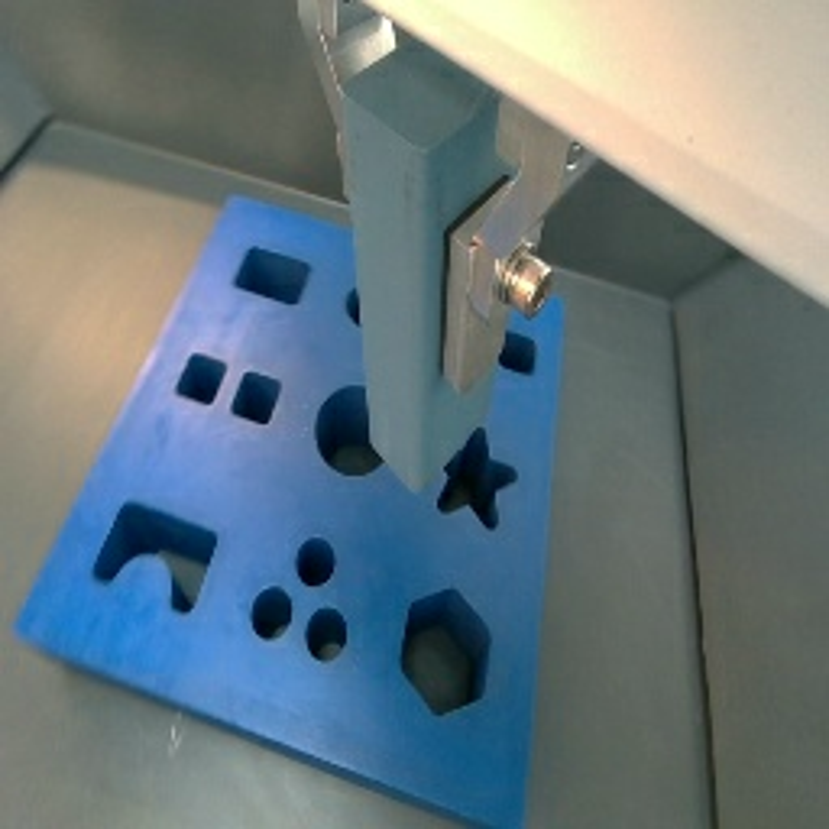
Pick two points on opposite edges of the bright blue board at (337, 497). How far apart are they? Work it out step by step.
Actual span ≈ 22.6 cm
Edges: (120, 416), (541, 574)
Span in pixels = √((541 - 120)² + (574 - 416)²) = 450 px
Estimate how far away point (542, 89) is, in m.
0.073
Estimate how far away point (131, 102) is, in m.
0.410
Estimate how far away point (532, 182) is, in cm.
10.2
